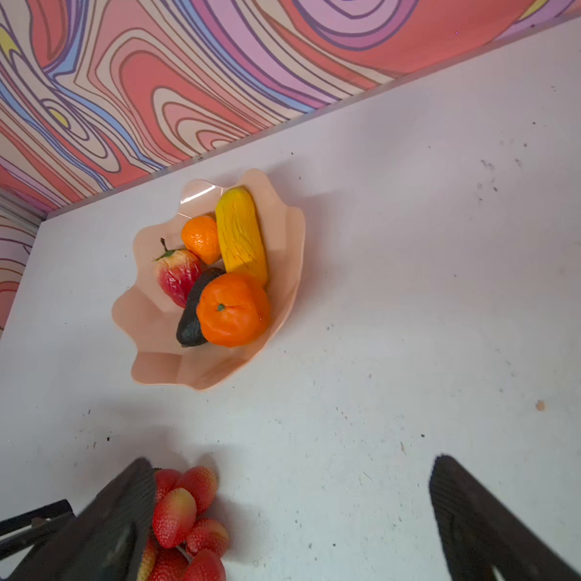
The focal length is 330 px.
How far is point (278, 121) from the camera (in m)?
0.529
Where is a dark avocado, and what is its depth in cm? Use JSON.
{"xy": [191, 337], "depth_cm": 36.9}
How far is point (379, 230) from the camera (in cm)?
36.9
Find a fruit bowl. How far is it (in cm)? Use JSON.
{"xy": [146, 313], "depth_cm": 41.6}
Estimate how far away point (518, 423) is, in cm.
25.8
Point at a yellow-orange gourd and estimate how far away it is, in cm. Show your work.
Location: (236, 214)
Opposite edges: (218, 243), (260, 234)
Size in pixels = √((260 − 218)² + (243 − 234)²) = 43 px
True size ≈ 4.9 cm
Depth = focal length × true size ÷ size in pixels = 330 × 4.9 ÷ 43 = 37.6 cm
